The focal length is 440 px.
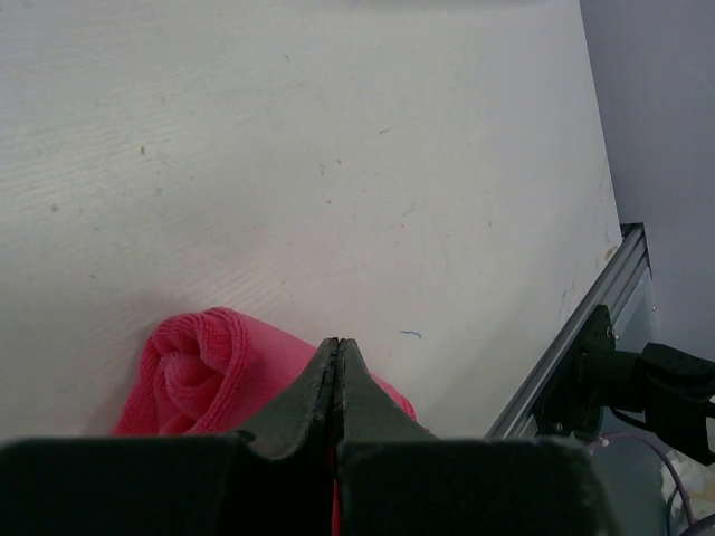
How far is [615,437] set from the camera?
577 mm

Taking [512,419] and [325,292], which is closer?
[325,292]

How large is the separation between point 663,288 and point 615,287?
0.164 m

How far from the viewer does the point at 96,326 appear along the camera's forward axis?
0.606 ft

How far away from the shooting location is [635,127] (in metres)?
0.594

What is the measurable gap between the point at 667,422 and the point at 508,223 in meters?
0.238

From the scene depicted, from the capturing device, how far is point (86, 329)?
182 millimetres

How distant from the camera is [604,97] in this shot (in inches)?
23.48

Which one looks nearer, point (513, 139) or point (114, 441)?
point (114, 441)

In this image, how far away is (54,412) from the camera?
0.573 feet

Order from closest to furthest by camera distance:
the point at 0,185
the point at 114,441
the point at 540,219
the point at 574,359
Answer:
the point at 114,441
the point at 0,185
the point at 540,219
the point at 574,359

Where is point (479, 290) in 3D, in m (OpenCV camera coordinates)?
(0.099, 0.017, 0.377)

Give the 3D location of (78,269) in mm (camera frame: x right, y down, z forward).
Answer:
(-120, -1, 180)

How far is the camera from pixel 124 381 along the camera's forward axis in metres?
0.192

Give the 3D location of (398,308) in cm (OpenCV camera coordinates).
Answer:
(2.4, 2.6, 30.9)

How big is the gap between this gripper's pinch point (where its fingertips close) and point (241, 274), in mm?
102

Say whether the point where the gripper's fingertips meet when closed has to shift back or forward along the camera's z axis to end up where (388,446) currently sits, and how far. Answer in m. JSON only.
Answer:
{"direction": "back", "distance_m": 0.115}

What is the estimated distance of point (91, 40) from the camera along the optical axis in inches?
7.22

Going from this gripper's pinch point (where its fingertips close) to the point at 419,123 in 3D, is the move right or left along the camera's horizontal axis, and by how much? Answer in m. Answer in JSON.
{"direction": "right", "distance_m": 0.049}

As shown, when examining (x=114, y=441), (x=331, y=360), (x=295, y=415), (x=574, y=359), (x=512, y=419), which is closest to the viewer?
(x=114, y=441)

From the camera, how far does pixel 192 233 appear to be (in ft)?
0.695

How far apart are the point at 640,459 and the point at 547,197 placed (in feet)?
1.535

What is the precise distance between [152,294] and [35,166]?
0.068 m

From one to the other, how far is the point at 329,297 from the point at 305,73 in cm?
13.4

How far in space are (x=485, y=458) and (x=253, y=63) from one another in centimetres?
24.7

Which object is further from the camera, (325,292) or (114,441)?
(325,292)

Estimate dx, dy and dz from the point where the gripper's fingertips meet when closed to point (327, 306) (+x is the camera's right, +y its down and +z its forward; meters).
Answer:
(-0.014, -0.003, 0.119)
